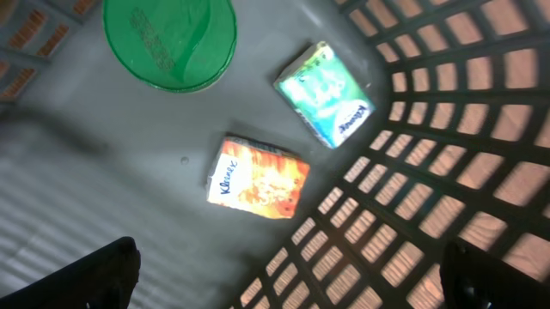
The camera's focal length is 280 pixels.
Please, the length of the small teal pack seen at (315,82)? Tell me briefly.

Lengthwise, the small teal pack seen at (315,82) comes in at around 76 millimetres.

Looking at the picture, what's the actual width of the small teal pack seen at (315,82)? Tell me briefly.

The width across the small teal pack seen at (315,82) works out to 51 millimetres.

